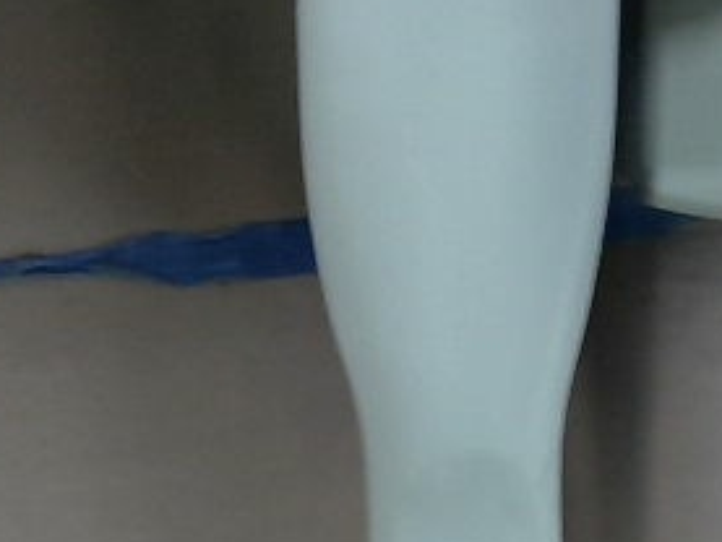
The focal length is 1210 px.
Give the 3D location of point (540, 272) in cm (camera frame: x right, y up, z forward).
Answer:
(2.0, 0.0, 13.4)

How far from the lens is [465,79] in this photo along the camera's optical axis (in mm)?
132

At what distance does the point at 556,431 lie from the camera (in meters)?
0.138

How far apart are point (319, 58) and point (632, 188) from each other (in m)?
0.103

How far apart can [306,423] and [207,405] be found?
1.9cm

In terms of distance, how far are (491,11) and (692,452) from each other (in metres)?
0.139

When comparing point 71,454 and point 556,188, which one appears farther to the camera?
point 71,454

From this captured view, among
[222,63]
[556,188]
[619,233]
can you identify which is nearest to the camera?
[556,188]

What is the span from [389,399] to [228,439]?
8.6cm

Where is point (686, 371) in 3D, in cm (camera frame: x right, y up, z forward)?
(6.5, -2.0, 24.0)

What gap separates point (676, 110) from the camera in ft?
0.722

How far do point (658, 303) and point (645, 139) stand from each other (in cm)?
3.5

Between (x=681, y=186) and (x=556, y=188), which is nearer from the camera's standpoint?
(x=556, y=188)

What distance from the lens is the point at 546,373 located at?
135mm

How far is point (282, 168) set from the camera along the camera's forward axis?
0.691 ft

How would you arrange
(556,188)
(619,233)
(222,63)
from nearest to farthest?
(556,188), (222,63), (619,233)

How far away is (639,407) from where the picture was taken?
0.782 feet

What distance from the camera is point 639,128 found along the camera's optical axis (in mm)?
220

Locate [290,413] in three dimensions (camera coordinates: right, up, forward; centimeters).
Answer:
(-1.3, -2.6, 21.7)

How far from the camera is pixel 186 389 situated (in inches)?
8.32

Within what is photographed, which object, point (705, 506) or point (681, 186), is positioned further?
point (705, 506)

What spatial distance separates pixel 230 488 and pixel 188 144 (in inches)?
2.41

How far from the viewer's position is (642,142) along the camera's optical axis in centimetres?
22.0
